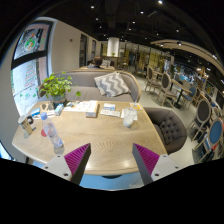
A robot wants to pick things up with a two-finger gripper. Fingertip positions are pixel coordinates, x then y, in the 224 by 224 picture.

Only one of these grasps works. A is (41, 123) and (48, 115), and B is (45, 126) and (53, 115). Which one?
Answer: A

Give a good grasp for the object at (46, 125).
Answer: [[42, 125], [49, 114]]

